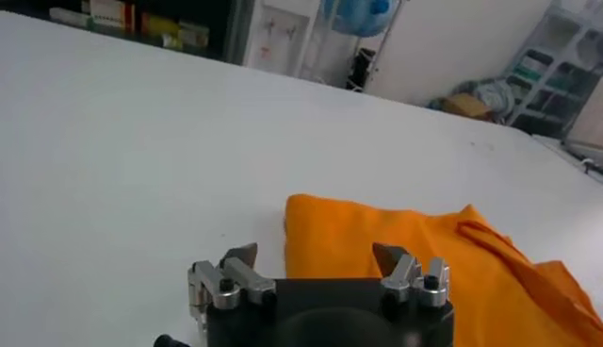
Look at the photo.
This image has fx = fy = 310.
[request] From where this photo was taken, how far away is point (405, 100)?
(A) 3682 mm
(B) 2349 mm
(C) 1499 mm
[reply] (B) 2349 mm
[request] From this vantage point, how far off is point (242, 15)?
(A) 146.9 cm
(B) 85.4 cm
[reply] (A) 146.9 cm
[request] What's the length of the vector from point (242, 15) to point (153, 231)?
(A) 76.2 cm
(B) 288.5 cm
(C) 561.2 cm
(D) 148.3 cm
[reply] (D) 148.3 cm
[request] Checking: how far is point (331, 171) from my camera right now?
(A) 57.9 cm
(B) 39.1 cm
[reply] (B) 39.1 cm
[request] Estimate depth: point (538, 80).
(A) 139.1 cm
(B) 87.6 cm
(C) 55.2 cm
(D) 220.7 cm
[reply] (D) 220.7 cm
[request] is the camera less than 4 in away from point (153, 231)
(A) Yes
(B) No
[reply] (B) No
